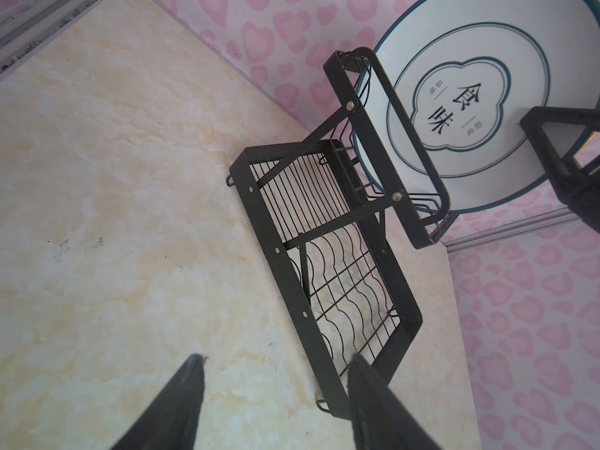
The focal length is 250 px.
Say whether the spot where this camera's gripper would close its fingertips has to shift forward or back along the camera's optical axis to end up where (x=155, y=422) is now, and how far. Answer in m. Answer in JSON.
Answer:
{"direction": "back", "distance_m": 0.034}

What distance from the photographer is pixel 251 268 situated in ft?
1.30

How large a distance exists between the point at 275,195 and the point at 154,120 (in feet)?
0.75

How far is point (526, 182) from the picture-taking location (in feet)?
0.81

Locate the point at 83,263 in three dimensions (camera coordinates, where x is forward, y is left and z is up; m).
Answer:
(0.253, 0.239, -0.040)

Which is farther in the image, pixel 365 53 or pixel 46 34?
pixel 46 34

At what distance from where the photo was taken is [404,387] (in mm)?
554

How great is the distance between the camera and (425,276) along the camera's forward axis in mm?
783

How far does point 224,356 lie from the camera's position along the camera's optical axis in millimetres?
327

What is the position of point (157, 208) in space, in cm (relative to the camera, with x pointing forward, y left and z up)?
(32.8, 19.8, 2.1)

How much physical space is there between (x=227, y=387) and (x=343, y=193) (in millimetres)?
436

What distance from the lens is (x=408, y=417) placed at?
0.219 feet

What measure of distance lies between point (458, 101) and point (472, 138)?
1.51 inches

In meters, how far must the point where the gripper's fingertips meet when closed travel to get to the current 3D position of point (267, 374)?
0.31

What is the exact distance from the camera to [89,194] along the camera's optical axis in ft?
0.91

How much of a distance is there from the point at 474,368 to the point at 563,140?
0.80 meters

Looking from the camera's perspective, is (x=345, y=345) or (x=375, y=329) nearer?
(x=345, y=345)

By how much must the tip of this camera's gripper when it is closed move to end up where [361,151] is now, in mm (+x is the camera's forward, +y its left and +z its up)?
(189, -76, 125)

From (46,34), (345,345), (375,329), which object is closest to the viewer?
(46,34)

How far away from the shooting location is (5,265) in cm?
21.3

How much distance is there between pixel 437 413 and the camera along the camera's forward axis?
60.1cm

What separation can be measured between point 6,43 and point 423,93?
1.716 feet

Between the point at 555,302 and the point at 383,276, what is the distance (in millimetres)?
527

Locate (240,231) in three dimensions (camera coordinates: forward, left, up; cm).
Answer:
(40.6, 10.1, -1.0)

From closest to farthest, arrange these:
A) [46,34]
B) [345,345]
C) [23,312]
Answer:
[23,312] → [46,34] → [345,345]

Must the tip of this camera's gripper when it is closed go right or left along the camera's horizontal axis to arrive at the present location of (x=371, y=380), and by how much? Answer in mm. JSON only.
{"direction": "right", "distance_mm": 32}

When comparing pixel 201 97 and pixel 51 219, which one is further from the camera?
pixel 201 97
